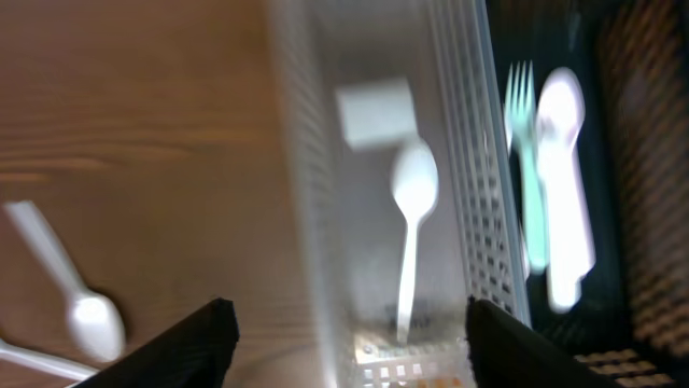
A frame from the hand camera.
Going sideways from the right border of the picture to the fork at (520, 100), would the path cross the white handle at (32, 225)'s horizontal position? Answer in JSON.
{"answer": "no"}
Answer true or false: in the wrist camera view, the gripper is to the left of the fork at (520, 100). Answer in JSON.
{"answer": "true"}
